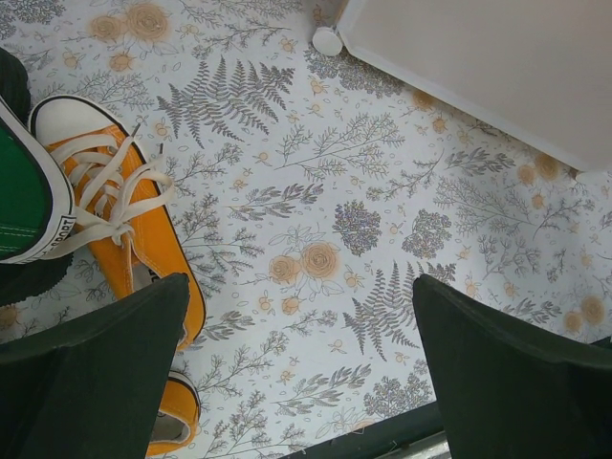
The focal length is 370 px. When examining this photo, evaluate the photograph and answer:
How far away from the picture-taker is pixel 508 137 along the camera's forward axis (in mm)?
502

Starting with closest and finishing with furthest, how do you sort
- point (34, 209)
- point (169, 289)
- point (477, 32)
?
point (169, 289), point (34, 209), point (477, 32)

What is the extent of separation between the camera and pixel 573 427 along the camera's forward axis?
2.47 inches

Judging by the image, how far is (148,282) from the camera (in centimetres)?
31.0

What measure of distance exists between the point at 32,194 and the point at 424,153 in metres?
0.400

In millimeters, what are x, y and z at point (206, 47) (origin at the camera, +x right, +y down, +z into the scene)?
(-112, -206, 405)

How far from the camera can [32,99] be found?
0.349 meters

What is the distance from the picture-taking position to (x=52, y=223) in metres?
0.204

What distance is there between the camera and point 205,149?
0.387 m

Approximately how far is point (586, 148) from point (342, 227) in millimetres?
324

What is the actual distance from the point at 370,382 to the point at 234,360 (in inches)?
5.76

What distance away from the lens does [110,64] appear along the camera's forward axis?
1.230 ft

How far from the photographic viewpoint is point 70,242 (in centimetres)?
26.3

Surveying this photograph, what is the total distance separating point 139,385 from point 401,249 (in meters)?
0.361

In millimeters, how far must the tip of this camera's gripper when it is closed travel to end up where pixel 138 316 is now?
63

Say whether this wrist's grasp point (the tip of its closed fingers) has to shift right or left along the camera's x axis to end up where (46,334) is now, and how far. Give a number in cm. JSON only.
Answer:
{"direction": "left", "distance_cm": 5.8}

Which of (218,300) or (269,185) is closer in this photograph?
(218,300)

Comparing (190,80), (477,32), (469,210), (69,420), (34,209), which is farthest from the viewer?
(469,210)

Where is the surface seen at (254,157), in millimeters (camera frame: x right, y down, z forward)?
(-58, -83, 400)

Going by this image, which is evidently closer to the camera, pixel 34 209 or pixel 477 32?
pixel 34 209

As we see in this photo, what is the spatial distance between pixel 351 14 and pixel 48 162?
0.317 m

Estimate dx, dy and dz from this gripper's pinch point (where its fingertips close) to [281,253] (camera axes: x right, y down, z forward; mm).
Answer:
(-24, 1, 242)

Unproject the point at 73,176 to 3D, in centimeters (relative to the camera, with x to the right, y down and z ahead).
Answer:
(-19.0, -4.7, 29.7)

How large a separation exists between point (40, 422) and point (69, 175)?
0.931 ft

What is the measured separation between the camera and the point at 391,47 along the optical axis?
1.329 feet

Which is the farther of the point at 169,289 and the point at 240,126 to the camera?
the point at 240,126

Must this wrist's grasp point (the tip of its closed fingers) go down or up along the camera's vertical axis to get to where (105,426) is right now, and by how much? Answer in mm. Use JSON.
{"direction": "down", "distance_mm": 28}
